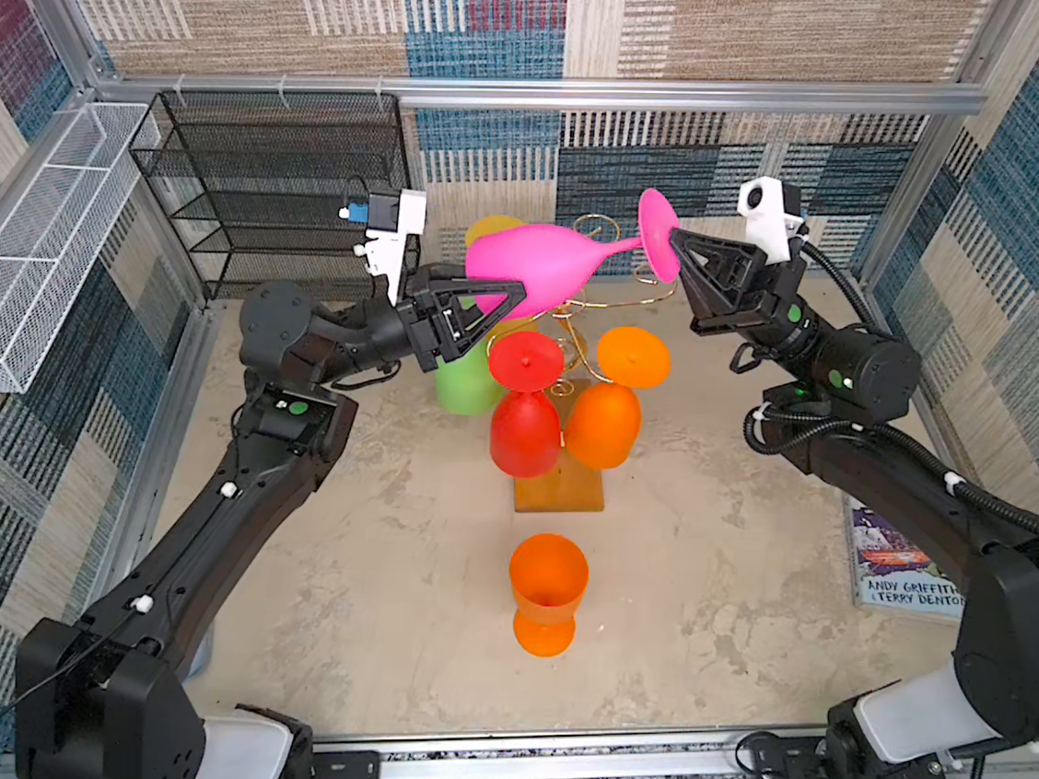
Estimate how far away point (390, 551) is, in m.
0.934
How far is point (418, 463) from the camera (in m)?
1.006
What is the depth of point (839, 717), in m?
0.688
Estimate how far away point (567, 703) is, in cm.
81.4
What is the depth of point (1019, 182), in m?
0.903
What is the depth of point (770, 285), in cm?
57.0
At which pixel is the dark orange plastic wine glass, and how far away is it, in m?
(549, 575), 0.796 m
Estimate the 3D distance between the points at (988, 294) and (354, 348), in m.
0.883
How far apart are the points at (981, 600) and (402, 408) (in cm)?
77.6
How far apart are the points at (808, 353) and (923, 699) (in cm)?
29.5
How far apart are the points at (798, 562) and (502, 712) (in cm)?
42.4
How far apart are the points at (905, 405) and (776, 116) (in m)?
0.626
